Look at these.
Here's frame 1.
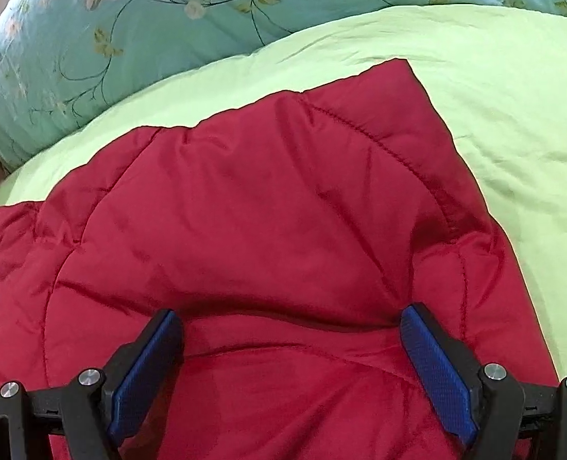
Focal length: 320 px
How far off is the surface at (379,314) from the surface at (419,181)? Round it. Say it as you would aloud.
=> five centimetres
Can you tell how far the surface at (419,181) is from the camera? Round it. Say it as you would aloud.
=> eleven centimetres
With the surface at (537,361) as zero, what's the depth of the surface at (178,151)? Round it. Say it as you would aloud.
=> seven centimetres
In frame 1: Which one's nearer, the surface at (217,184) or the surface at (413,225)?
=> the surface at (413,225)
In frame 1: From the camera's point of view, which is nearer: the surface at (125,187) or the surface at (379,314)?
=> the surface at (379,314)
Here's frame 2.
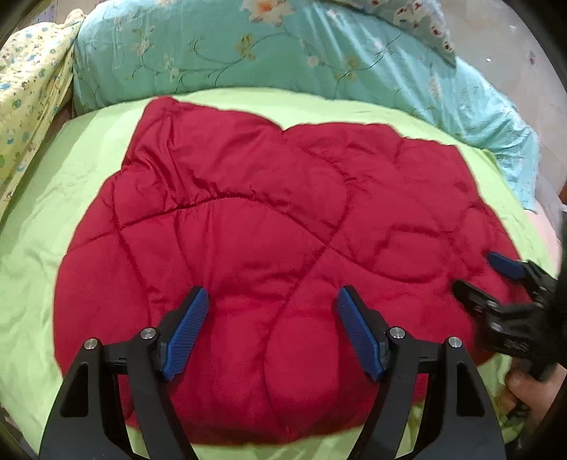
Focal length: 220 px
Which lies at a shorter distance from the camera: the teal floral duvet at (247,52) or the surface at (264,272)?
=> the surface at (264,272)
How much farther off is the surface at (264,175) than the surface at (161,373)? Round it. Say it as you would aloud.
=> nine centimetres
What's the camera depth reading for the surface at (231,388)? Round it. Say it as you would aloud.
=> nine centimetres
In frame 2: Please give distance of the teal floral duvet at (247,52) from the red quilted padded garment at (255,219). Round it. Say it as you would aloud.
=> forty-seven centimetres
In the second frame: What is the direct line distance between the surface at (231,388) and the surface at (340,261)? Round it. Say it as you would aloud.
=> nine centimetres
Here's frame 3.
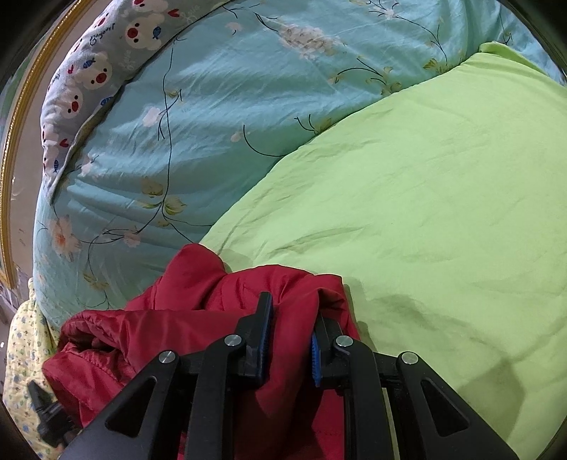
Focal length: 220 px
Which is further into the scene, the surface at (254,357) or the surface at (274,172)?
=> the surface at (274,172)
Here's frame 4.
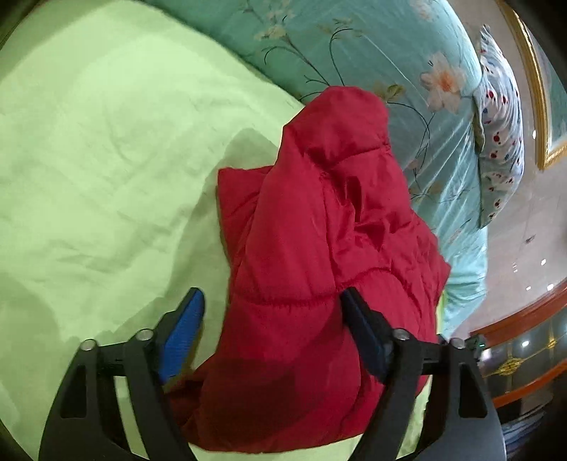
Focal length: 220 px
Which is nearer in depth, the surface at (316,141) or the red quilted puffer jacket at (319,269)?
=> the red quilted puffer jacket at (319,269)
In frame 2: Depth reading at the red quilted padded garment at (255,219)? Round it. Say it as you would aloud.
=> thirteen centimetres
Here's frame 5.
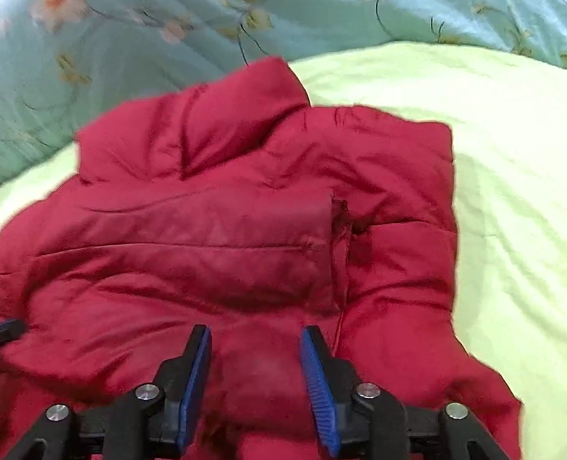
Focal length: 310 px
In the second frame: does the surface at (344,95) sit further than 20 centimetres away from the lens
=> yep
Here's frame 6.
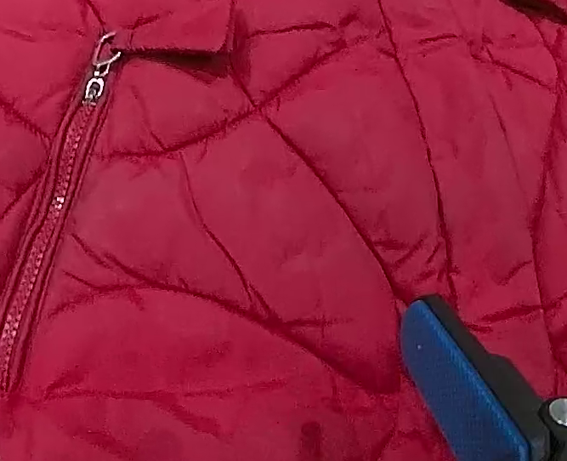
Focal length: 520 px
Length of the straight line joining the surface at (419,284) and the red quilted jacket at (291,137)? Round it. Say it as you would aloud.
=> eight centimetres
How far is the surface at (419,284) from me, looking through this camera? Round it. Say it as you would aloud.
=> twenty-one centimetres
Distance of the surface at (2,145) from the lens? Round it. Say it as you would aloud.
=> nineteen centimetres
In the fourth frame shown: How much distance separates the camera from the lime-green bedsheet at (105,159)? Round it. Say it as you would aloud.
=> eleven centimetres
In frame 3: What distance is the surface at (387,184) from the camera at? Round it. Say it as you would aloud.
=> seventeen centimetres
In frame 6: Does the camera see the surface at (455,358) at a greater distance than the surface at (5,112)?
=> nope
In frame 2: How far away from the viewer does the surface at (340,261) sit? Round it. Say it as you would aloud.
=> twelve centimetres
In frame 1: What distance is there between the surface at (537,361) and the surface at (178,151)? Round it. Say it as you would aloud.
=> eighteen centimetres
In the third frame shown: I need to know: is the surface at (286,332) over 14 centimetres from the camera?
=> nope
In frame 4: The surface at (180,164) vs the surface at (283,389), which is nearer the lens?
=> the surface at (283,389)
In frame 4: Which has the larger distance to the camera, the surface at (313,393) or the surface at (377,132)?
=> the surface at (377,132)
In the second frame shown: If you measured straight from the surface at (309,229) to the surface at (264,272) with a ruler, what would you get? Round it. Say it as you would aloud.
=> four centimetres
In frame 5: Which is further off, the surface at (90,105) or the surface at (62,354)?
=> the surface at (90,105)
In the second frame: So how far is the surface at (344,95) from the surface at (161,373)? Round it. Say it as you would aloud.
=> sixty-two centimetres
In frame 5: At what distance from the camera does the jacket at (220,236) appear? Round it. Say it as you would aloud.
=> fourteen centimetres
